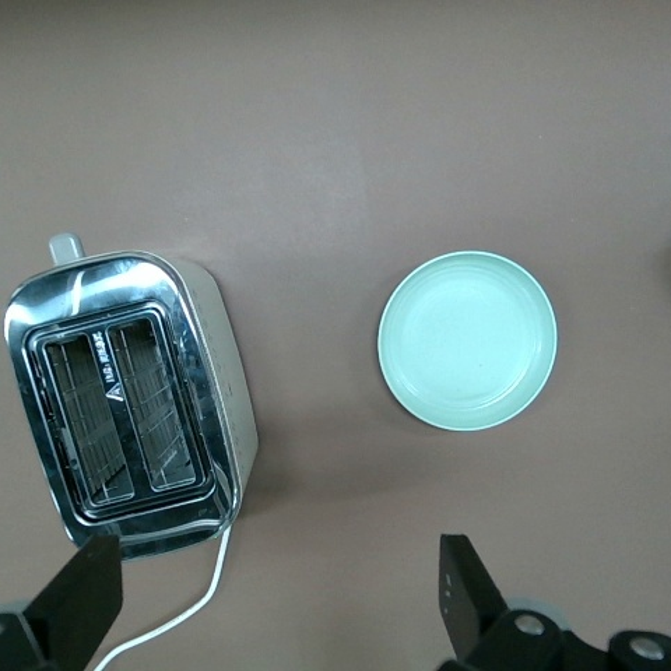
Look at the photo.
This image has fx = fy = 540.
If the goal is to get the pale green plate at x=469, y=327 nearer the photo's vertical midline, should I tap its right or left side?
right
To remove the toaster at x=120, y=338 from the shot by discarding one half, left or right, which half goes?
left
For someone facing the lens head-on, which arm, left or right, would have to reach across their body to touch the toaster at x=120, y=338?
left
